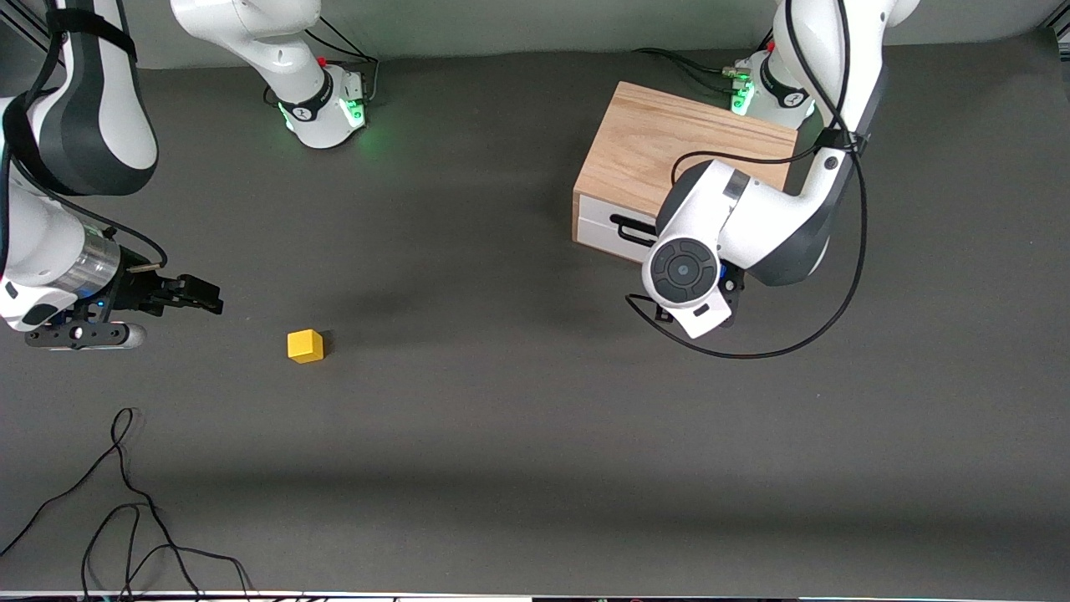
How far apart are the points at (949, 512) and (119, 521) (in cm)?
147.4
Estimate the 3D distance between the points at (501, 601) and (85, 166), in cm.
84.9
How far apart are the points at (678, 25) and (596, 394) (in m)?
0.884
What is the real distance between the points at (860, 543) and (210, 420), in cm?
120.3
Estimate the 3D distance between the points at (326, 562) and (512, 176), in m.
0.842
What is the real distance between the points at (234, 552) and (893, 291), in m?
1.337
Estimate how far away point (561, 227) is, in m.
1.169
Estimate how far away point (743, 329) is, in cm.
107.3
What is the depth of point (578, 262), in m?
1.140
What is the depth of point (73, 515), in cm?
100.5
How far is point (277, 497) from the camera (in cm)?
99.6
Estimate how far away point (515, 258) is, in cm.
115.2
